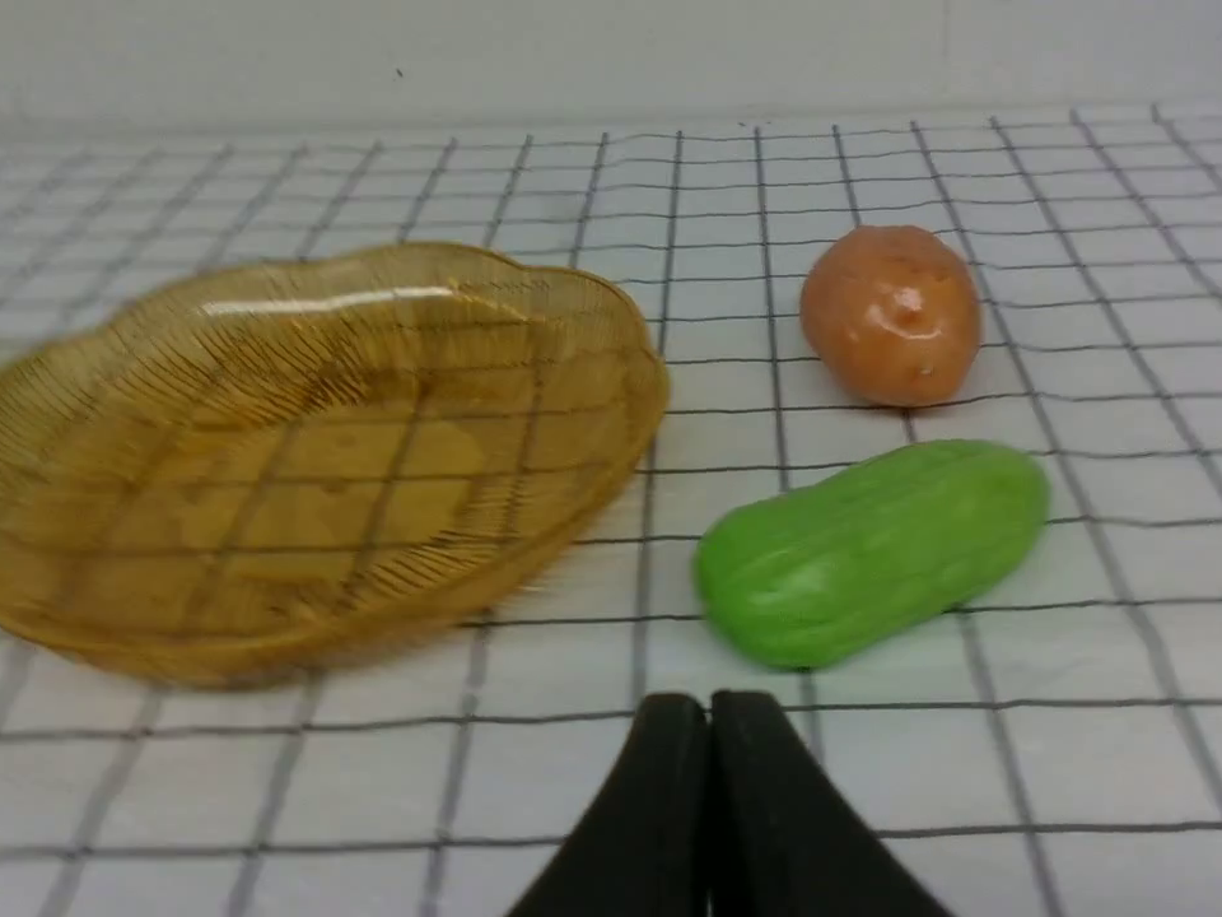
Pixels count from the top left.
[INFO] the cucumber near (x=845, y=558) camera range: 31.9 centimetres
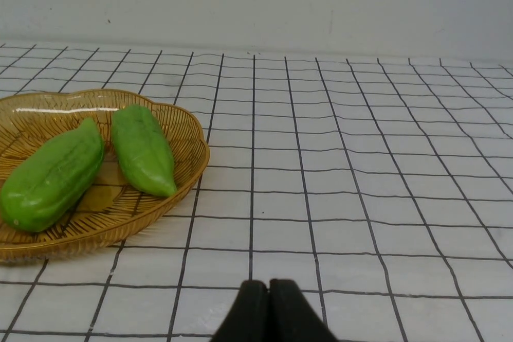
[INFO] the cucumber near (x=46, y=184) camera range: 33.6 centimetres
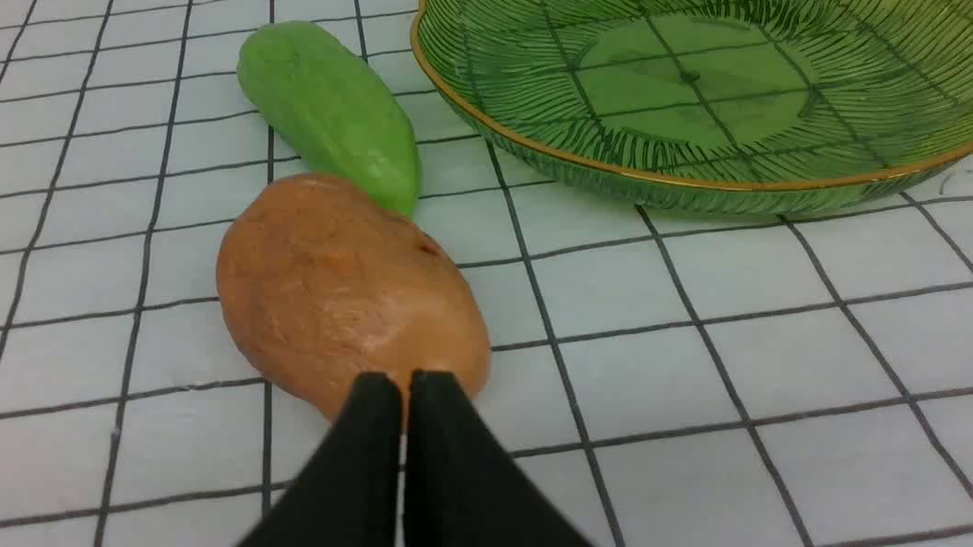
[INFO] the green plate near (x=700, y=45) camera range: 40.2 centimetres
